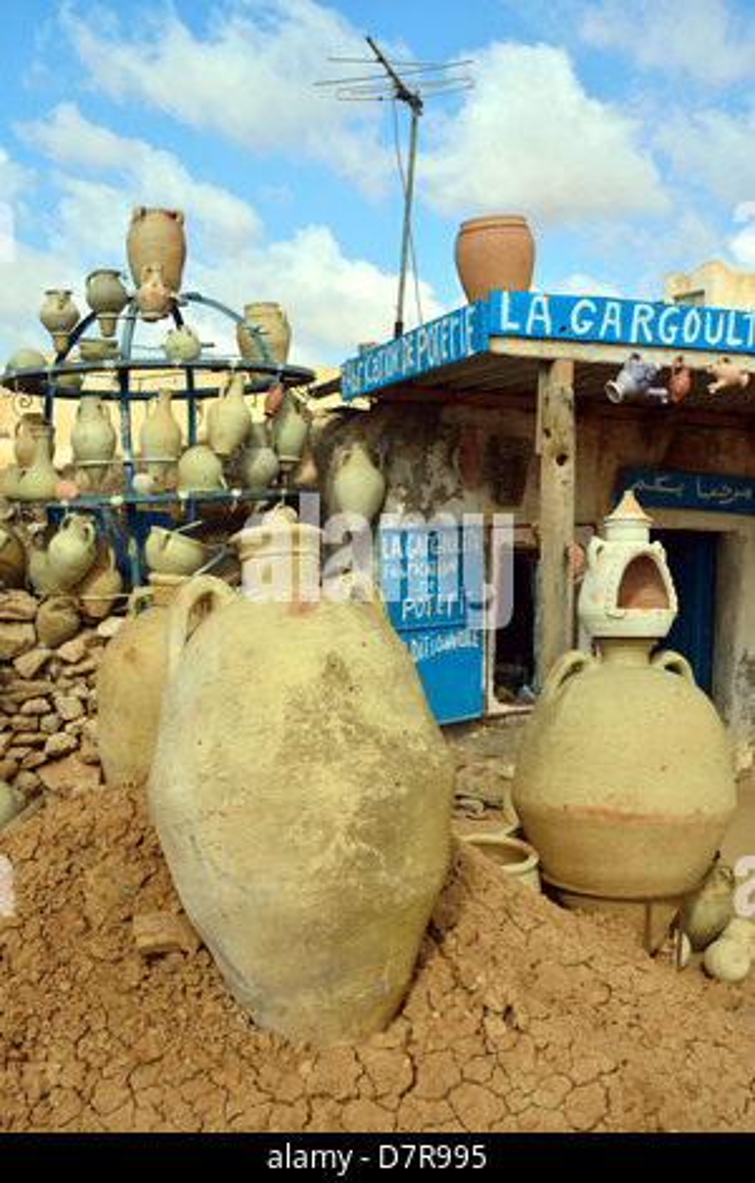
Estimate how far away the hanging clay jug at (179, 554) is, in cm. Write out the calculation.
Opposite edges: (144, 551), (206, 551)
Real size ≈ 36.4 cm
Apparent size = 206 − 144 = 62 px
Focal length ≈ 900 px
Depth = focal length × real size / apparent size = 900 × 36.4 / 62 = 528.4 cm
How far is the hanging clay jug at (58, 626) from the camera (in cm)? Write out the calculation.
Opposite edges: (55, 596), (55, 650)
Real size ≈ 33.8 cm
Apparent size = 650 − 596 = 54 px
Depth = focal length × real size / apparent size = 900 × 33.8 / 54 = 563.3 cm
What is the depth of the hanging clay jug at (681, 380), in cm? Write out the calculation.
Opposite edges: (682, 357), (674, 403)
Real size ≈ 24.8 cm
Apparent size = √((682 − 674)² + (403 − 357)²) = 47 px
Depth = focal length × real size / apparent size = 900 × 24.8 / 47 = 474.9 cm
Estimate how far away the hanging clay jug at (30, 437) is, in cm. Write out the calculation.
Opposite edges: (26, 413), (26, 467)
Real size ≈ 36.4 cm
Apparent size = 467 − 413 = 54 px
Depth = focal length × real size / apparent size = 900 × 36.4 / 54 = 606.7 cm
